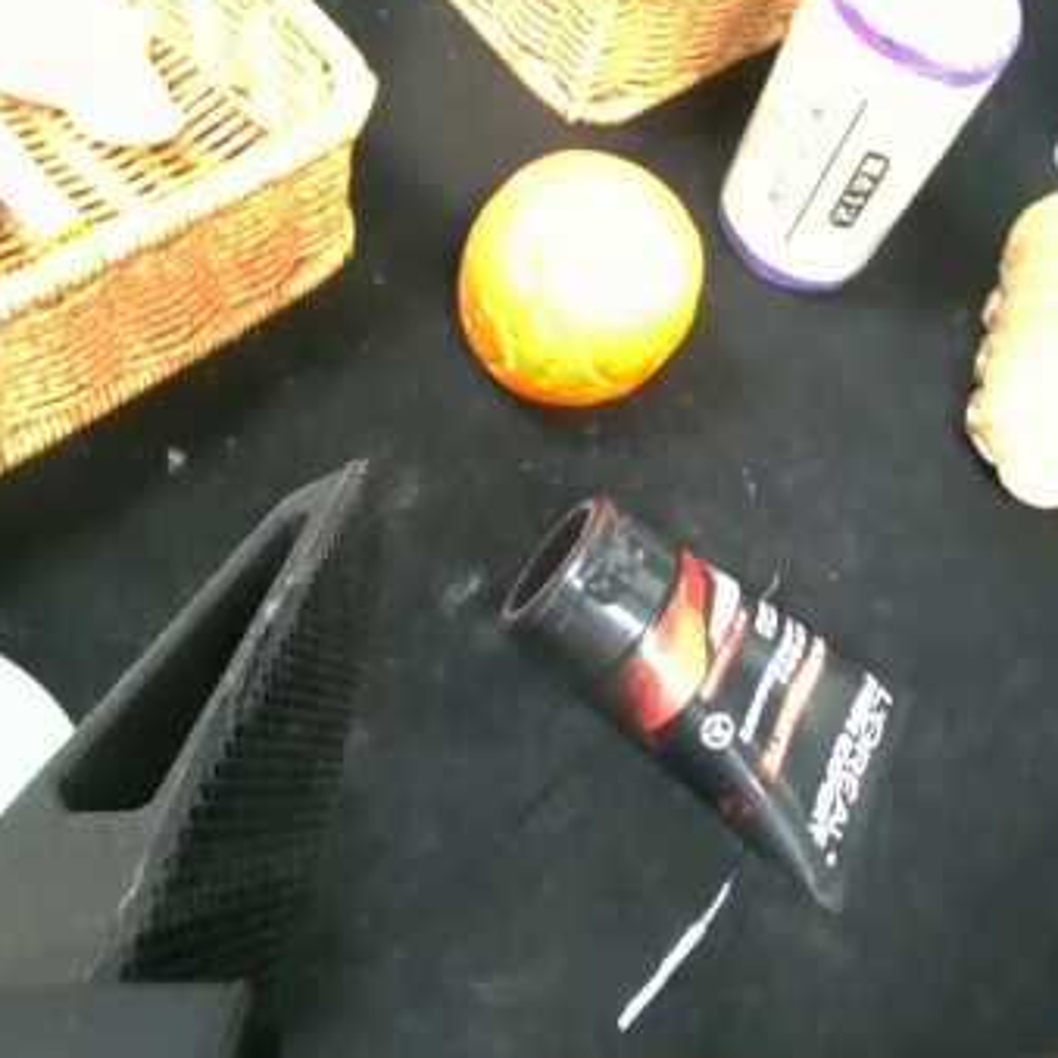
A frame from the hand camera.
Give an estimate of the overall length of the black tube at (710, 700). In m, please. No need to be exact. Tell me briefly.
0.13 m, roughly.
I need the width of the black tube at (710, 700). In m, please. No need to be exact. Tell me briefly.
0.06 m wide.
